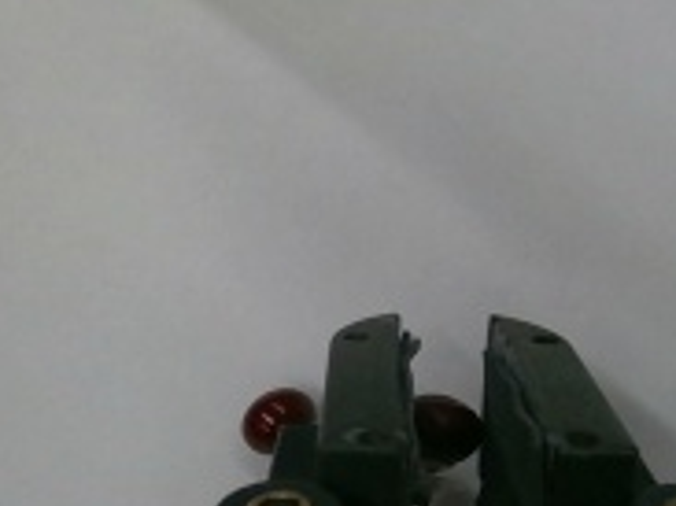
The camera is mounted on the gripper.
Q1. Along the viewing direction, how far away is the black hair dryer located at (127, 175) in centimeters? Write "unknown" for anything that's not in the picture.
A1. unknown

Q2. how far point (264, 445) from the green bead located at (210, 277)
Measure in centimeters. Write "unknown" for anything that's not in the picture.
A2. unknown

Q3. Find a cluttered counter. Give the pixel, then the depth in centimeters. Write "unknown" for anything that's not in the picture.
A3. unknown

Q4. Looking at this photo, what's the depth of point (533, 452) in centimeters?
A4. 7 centimeters

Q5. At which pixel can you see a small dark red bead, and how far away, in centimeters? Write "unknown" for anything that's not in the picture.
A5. (448, 422), 9 centimeters

